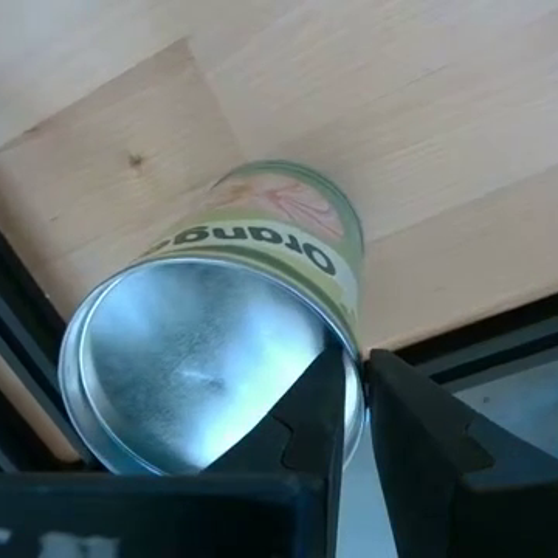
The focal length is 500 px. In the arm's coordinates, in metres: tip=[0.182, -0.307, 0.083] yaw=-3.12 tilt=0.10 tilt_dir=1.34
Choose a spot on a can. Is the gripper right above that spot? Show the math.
Can: pixel (199, 332)
Where the gripper would land: (335, 228)
Error right in the picture ≈ -0.035 m
Error up in the picture ≈ 0.003 m
Picture right, in the arm's axes = (cos(yaw), sin(yaw)) = (cos(-3.12), sin(-3.12)) = (-1.000, -0.022)
Picture up, in the arm's axes = (-sin(yaw), cos(yaw)) = (0.022, -1.000)
Move = error right × picture right + error up × picture up = -0.035 × (-1.000, -0.022) + 0.003 × (0.022, -1.000) = (0.035, -0.002) m
New position = tip + move = (0.182, -0.307) + (0.035, -0.002) = (0.217, -0.309) m
Distance to move = √(0.035² + (-0.002)²) = 0.035 m
Lined up (within 0.02 m)? 0.035 ≥ 0.02, so no
